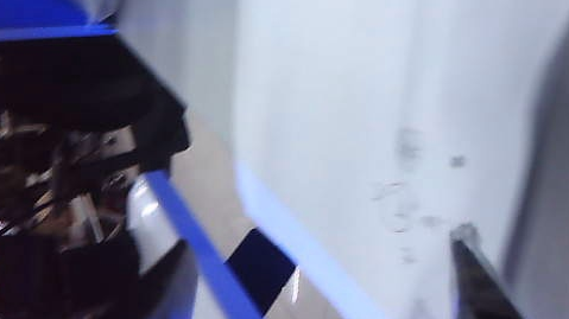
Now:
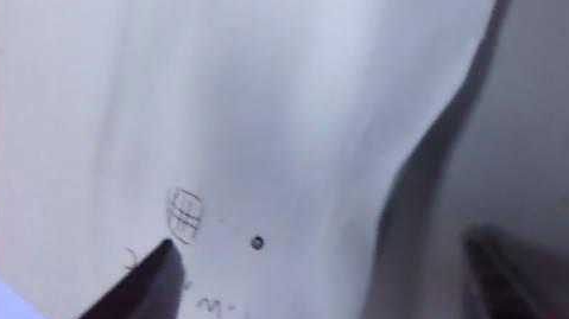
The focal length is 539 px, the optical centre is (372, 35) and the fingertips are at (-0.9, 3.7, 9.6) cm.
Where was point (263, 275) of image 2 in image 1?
[464, 187]
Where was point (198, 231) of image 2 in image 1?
[421, 160]
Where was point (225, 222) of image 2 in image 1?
[437, 149]
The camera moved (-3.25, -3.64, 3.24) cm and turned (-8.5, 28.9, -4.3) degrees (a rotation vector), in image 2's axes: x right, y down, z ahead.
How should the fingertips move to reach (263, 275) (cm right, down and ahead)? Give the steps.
In image 1: (464, 187)
Lens distortion: small
Without the rotation = (464, 187) rotated by (8.5, -28.9, 4.3) degrees = (176, 103)
Shift in y = 103 - 275 = -172 px
Pixels from centre = 103 - 35 = 68 px
Depth = (focal length * move down - pixels from centre * move ahead) / shift = (539 * (-3.64) - 68 * 3.24) / (-172) = (-1961.96 - 220.32) / (-172) = -2182.28 / (-172) = 12.7 cm
Right of the camera = (x - centre x) * depth / focal length = (263 - 372) * 12.7 / 539 = -2.6 cm
Down from the camera = (y - centre y) * depth / focal length = (275 - 35) * 12.7 / 539 = 5.7 cm
From the fingertips = (right, down, depth) - fingertips = (-2.6, 5.7, 12.7) - (-0.9, 3.7, 9.6) = (-1.7, 2.0, 3.1) cm
Between the fingers? no
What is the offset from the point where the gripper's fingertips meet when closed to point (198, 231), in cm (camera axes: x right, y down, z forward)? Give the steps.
In image 1: (421, 160)
Lens distortion: small
Without the rotation = (421, 160) rotated by (8.5, -28.9, 4.3) degrees = (130, 76)
Shift in y = 76 - 231 = -155 px
Pixels from centre = 76 - 35 = 41 px
Depth = (focal length * move down - pixels from centre * move ahead) / shift = (539 * (-3.64) - 41 * 3.24) / (-155) = (-1961.96 - 132.84) / (-155) = -2094.8 / (-155) = 13.5 cm
Right of the camera = (x - centre x) * depth / focal length = (198 - 372) * 13.5 / 539 = -4.4 cm
Down from the camera = (y - centre y) * depth / focal length = (231 - 35) * 13.5 / 539 = 4.9 cm
From the fingertips = (right, down, depth) - fingertips = (-4.4, 4.9, 13.5) - (-0.9, 3.7, 9.6) = (-3.5, 1.2, 3.9) cm
Between the fingers? no
